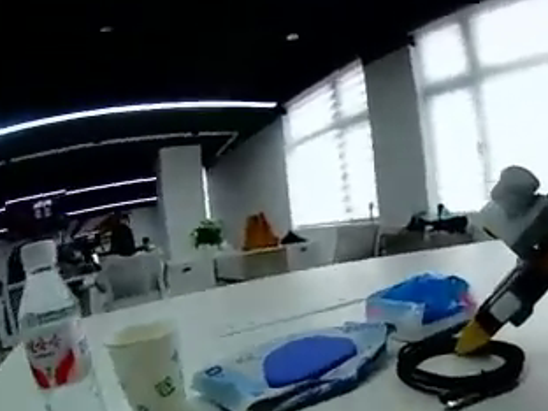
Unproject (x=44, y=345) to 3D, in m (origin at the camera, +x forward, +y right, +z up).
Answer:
(0.235, -0.183, -0.088)

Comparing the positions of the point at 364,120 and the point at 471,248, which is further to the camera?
the point at 364,120

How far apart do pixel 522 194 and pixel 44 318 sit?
41.7 centimetres

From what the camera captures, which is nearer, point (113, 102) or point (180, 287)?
point (180, 287)

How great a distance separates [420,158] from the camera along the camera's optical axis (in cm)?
324.5

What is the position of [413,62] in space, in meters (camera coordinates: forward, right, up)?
(3.274, 1.229, 1.461)

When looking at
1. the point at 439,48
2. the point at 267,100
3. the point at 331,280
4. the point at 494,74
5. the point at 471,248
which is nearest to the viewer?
the point at 331,280

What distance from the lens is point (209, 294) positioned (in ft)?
3.441

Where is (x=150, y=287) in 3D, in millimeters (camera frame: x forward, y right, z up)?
(2896, -1028, -601)

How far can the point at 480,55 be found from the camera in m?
2.581

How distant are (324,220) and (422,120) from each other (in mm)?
2027

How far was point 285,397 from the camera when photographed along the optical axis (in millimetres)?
280

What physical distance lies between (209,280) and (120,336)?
3.502 meters

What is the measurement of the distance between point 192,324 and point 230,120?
18.680ft

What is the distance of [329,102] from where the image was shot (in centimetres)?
470.1

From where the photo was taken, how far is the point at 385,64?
3.642m

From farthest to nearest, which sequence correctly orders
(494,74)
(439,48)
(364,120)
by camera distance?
(364,120) > (439,48) > (494,74)

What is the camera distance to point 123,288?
109.59 inches

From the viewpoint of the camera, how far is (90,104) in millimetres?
4217

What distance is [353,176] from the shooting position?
14.070 feet

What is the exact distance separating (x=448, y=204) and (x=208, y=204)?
4.888 metres

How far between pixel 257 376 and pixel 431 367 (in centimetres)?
17.6
